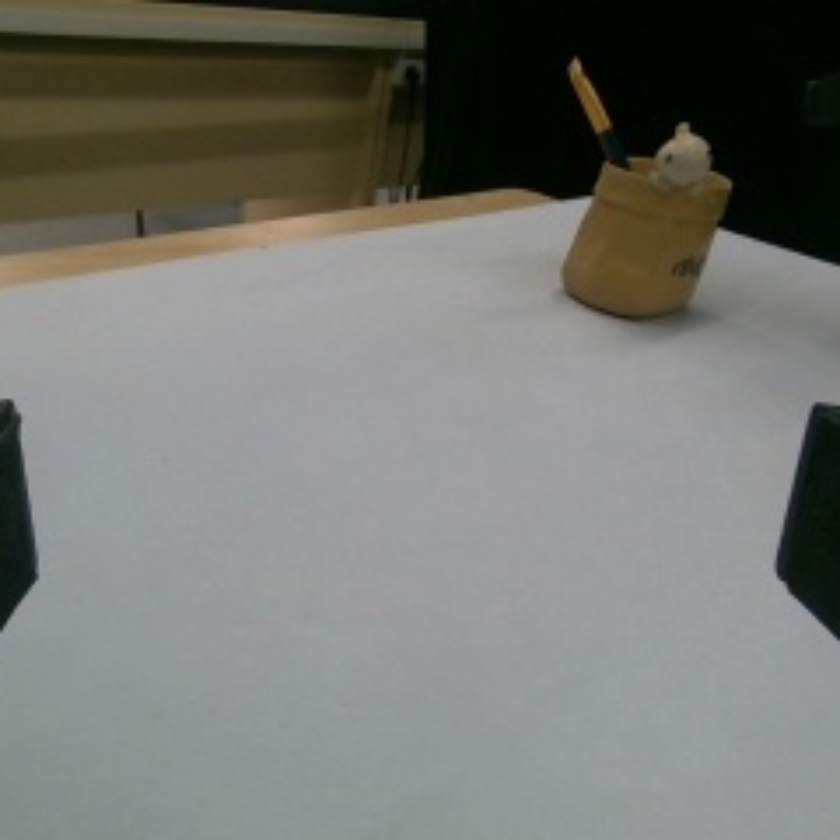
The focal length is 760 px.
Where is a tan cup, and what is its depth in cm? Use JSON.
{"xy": [649, 229], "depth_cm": 41.8}
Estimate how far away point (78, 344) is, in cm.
34.9
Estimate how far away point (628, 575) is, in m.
0.247
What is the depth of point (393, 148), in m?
2.033
